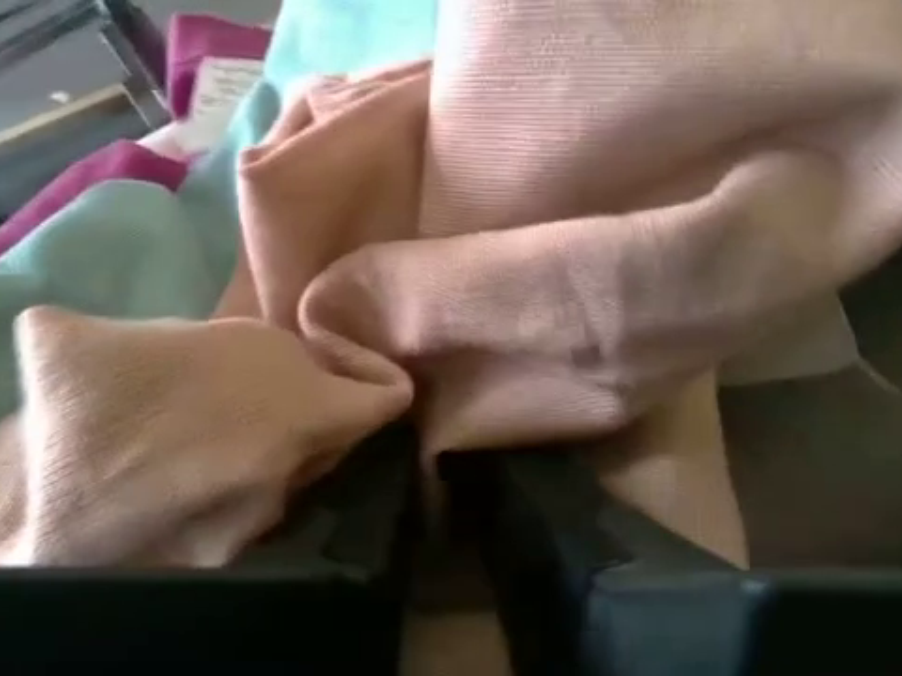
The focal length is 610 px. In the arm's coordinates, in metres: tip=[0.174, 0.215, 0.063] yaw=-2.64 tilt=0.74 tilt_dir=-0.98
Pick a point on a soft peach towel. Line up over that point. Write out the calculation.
Soft peach towel: at (577, 282)
Spot straight below the gripper: (449, 449)
Error right in the picture ≈ 0.017 m
Error up in the picture ≈ 0.012 m
Picture right, in the arm's axes = (cos(yaw), sin(yaw)) = (cos(-2.64), sin(-2.64)) = (-0.877, -0.481)
Picture up, in the arm's axes = (-sin(yaw), cos(yaw)) = (0.481, -0.877)
Move = error right × picture right + error up × picture up = 0.017 × (-0.877, -0.481) + 0.012 × (0.481, -0.877) = (-0.009, -0.019) m
Target = tip + move = (0.174, 0.215) + (-0.009, -0.019) = (0.165, 0.196) m
Distance to move = √((-0.009)² + (-0.019)²) = 0.021 m
Lined up already (within 0.02 m)? 0.021 ≥ 0.02, so no
